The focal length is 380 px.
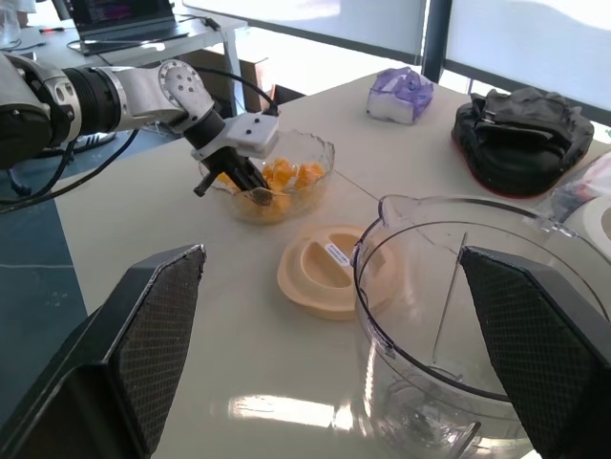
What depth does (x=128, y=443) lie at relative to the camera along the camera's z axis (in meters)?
0.062

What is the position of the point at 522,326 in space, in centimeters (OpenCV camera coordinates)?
(4.4, 2.0, 7.4)

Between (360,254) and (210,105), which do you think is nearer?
(360,254)

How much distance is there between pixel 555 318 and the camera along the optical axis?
0.065m

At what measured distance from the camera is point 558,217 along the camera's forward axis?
43.8 cm

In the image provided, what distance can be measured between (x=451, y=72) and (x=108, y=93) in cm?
102.3

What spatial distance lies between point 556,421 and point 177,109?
39.3cm

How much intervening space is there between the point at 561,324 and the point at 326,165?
482mm

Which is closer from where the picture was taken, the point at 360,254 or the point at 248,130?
the point at 360,254

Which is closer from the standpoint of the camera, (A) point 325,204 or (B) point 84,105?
(B) point 84,105

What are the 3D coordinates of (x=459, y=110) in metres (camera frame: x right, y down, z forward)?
(0.260, -0.193, 0.619)

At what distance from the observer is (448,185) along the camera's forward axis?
55.5 cm

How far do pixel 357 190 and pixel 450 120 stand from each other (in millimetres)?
283

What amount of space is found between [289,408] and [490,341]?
0.273 meters

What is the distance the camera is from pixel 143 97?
0.357 m

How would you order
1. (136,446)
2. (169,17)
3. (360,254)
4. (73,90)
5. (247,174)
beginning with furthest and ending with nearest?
(169,17) > (247,174) > (73,90) > (360,254) > (136,446)

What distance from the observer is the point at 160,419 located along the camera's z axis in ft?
0.231

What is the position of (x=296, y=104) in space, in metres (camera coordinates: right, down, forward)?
(-0.013, -0.258, 0.792)

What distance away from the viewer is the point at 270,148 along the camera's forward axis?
0.404m

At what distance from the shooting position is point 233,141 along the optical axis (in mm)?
399

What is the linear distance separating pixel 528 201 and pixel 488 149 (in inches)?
3.58

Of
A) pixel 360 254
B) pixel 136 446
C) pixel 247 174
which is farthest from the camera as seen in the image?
pixel 247 174

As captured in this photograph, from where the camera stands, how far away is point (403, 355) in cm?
14.9
